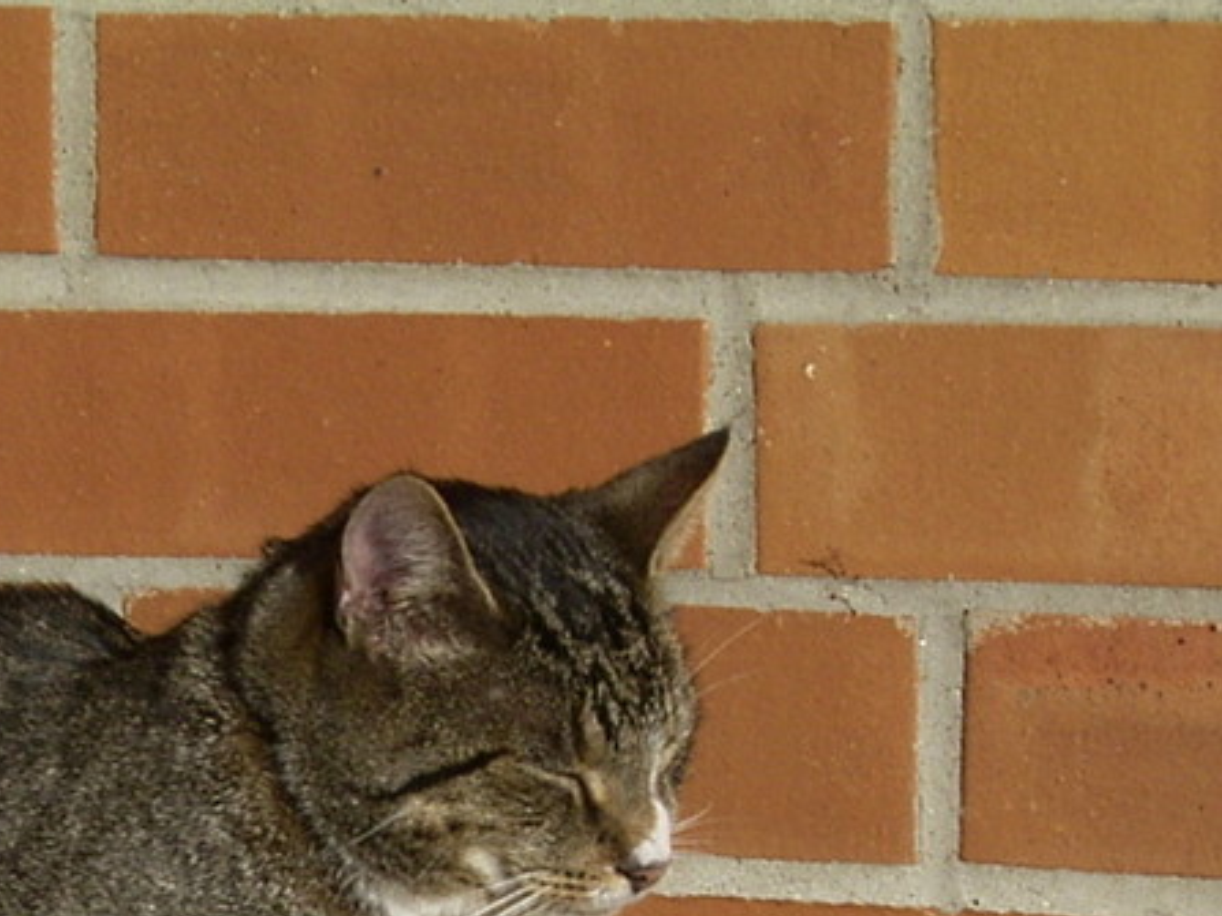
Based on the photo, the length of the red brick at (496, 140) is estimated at 23 cm.
